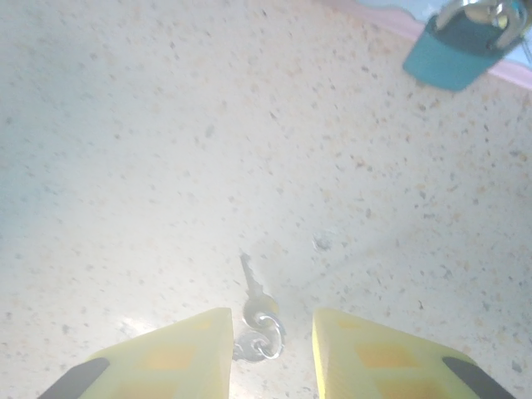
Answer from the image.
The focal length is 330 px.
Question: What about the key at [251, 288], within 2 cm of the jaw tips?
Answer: No

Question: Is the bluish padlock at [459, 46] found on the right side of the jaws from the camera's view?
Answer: Yes

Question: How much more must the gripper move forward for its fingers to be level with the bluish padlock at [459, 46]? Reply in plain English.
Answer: Approx. 4.2 cm.

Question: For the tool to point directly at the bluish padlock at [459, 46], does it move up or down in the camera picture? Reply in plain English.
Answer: Should be up.

